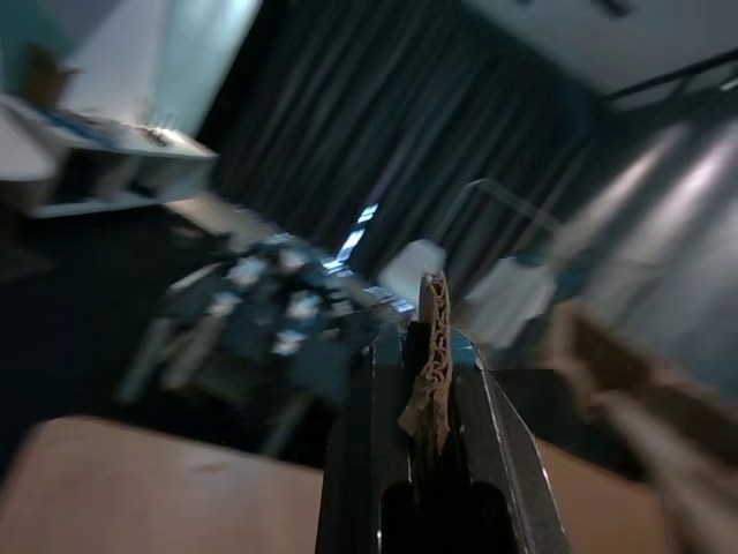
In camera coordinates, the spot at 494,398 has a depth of 7.9 cm.
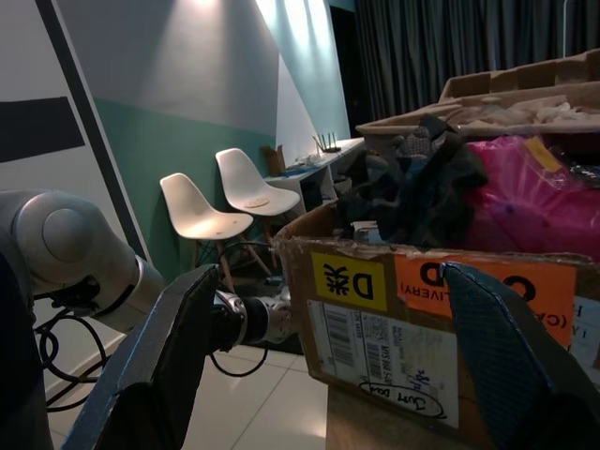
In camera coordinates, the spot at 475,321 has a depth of 9.2 cm.
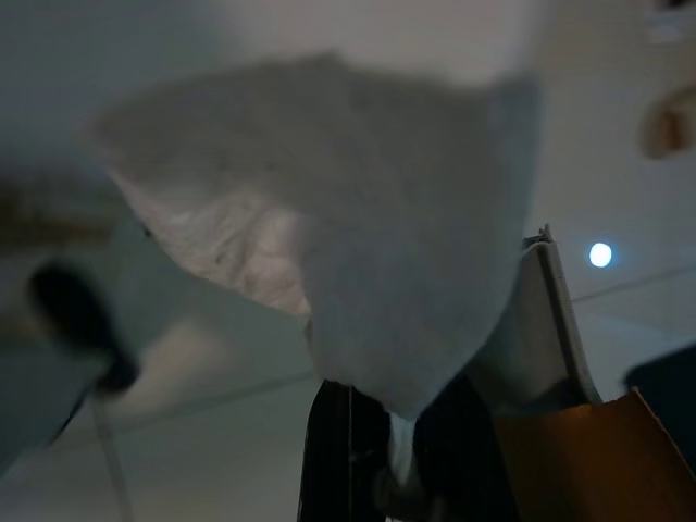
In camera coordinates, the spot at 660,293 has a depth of 97.2 cm.
